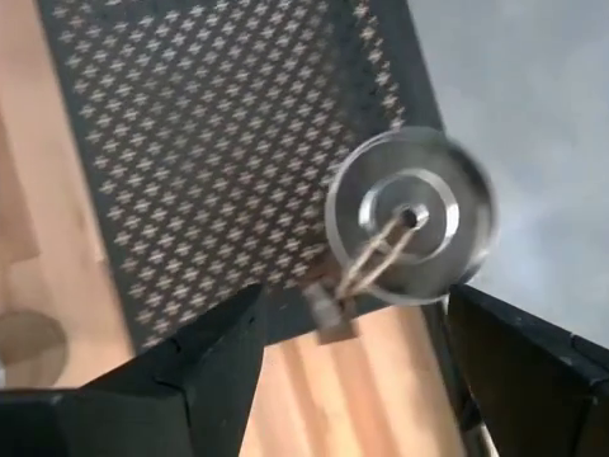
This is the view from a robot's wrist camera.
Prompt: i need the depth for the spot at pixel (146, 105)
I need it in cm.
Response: The depth is 25.7 cm.

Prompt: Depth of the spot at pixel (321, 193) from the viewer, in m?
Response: The spot at pixel (321, 193) sits about 0.259 m away.

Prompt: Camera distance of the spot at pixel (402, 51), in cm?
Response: Depth: 26.9 cm.

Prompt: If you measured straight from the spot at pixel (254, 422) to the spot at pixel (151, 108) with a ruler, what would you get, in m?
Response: Estimated: 0.287 m.

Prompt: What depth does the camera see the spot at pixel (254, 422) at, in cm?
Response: Approximately 38.1 cm.

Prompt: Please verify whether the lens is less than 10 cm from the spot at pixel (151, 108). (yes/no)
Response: no

